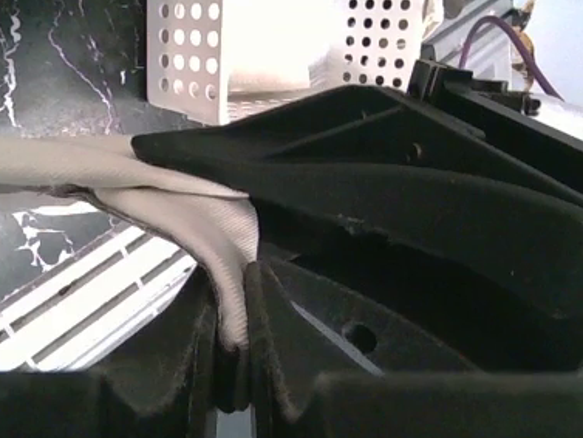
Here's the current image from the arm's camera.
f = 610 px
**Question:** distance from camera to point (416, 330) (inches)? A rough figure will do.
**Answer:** 6

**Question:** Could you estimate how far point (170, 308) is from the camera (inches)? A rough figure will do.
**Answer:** 4

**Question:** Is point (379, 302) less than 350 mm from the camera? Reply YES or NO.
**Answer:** YES

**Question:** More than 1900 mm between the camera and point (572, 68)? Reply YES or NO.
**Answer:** NO

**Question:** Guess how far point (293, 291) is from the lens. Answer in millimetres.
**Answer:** 166

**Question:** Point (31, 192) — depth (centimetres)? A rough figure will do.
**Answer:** 14

